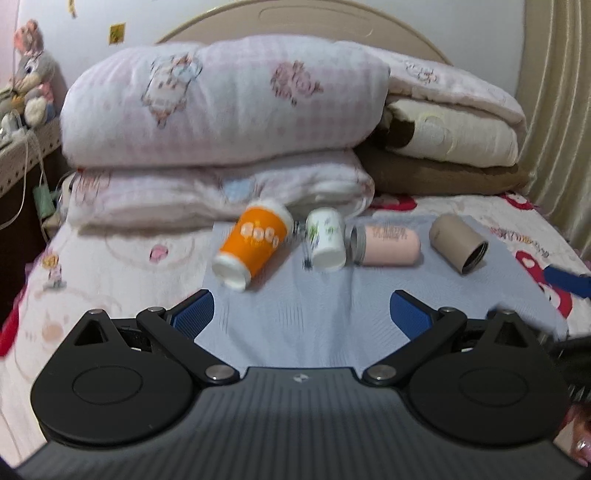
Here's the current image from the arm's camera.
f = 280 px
Prompt: Ranking the grey-blue mat located at (295, 316) and the brown cup located at (457, 243) by distance from the camera, which comes out farther?
Response: the brown cup

Prompt: Need the farther of the surface at (468, 67) and the small white cup located at (325, 240) from the camera.
Response: the surface at (468, 67)

Prompt: Please report the distance between the lens and the orange paper cup located at (252, 243).
Response: approximately 393 mm

Prompt: Roughly how far is the brown cup located at (457, 243) from the surface at (191, 252) in the actual scene?
Response: approximately 474 mm

